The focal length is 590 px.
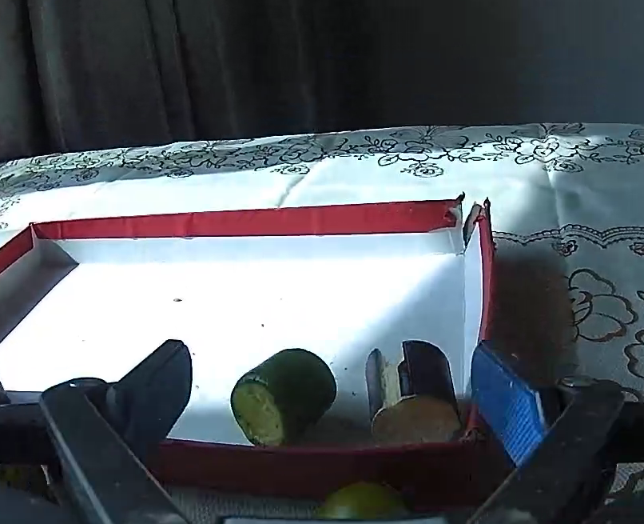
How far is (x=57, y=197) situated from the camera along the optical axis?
0.568 metres

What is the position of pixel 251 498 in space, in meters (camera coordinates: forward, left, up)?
(0.222, 0.028, -0.093)

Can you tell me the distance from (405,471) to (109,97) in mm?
828

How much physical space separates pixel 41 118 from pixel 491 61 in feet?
2.857

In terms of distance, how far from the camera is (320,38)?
125.4cm

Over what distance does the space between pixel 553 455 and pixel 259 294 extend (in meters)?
0.289

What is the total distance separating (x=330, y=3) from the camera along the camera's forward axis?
125.1 cm

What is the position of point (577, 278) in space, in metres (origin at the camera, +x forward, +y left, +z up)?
(0.323, -0.146, -0.012)

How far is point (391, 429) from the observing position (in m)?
0.215

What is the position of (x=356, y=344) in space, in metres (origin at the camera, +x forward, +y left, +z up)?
(0.302, -0.017, -0.042)

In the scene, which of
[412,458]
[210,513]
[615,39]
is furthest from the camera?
[615,39]

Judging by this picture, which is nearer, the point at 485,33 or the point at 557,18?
the point at 557,18

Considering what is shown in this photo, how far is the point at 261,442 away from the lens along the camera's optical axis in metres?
0.228

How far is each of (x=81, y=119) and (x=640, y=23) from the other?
100.8cm

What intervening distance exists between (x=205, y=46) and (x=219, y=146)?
0.414m

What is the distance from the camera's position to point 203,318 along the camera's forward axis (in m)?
0.339

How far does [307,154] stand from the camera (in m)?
0.581

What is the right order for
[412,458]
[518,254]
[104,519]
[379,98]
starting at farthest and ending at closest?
[379,98] → [518,254] → [412,458] → [104,519]

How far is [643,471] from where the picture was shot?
17.7 cm

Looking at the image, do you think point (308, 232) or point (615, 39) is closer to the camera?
point (308, 232)

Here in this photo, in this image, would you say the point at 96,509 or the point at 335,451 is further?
the point at 335,451

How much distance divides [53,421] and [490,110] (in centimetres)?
123.8

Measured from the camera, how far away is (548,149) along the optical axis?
0.512 metres
